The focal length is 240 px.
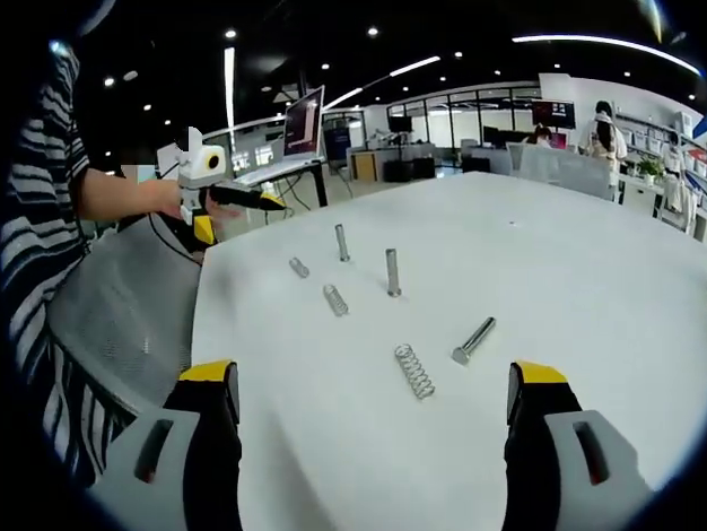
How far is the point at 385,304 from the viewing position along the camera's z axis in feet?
0.878

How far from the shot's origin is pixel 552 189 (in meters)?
0.644

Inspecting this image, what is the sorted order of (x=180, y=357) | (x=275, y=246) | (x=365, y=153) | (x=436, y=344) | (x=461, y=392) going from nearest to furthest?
(x=461, y=392) < (x=436, y=344) < (x=180, y=357) < (x=275, y=246) < (x=365, y=153)

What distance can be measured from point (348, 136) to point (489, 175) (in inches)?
214.48

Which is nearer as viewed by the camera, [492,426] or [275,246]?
[492,426]

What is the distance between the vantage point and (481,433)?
4.56 inches

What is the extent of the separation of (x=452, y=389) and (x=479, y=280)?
161mm

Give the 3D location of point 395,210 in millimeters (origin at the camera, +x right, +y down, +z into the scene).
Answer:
(105, -137, 582)

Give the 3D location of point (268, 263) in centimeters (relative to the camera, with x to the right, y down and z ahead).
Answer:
(-15.7, -0.3, 42.3)

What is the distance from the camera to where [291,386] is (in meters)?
0.185

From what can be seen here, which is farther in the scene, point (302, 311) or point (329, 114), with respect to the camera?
point (329, 114)

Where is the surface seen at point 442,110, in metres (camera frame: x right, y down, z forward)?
(2.147, -3.846, 4.721)

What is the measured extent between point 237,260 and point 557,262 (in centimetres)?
58.7

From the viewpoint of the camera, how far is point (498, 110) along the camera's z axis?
3997mm

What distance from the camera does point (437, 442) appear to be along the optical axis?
12.0 cm

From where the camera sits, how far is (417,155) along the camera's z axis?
16.622 ft

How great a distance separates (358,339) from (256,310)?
0.151m

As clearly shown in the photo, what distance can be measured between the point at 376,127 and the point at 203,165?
20.491 feet

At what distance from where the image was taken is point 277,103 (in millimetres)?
4497

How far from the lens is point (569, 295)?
0.658 feet

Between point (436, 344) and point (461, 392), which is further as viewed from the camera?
point (436, 344)

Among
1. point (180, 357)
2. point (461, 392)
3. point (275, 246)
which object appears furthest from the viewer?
point (275, 246)

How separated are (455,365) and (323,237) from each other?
377mm
